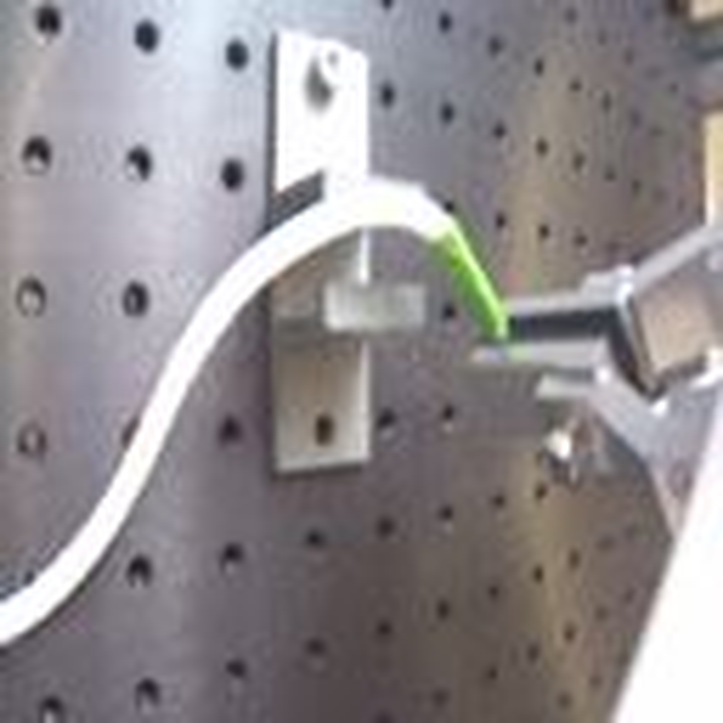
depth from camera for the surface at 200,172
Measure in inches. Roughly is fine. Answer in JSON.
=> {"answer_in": 6}
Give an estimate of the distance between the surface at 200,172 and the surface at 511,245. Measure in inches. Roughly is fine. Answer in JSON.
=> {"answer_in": 4}
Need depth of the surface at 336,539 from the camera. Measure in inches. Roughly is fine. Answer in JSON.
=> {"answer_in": 7}
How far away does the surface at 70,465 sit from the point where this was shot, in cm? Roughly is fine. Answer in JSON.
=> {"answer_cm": 12}
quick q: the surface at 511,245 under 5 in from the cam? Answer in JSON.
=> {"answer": false}
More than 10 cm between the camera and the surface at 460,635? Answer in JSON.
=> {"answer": true}
